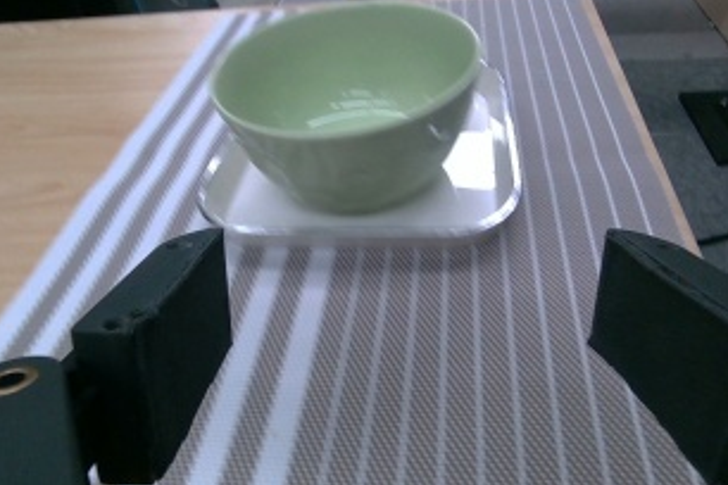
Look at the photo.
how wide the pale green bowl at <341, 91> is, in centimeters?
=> 10.9
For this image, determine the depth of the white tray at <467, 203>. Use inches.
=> 10.0
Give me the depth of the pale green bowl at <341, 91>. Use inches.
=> 11.3
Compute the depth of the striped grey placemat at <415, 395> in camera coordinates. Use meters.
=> 0.186
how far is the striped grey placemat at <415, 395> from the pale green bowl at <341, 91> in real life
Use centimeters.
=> 17.3
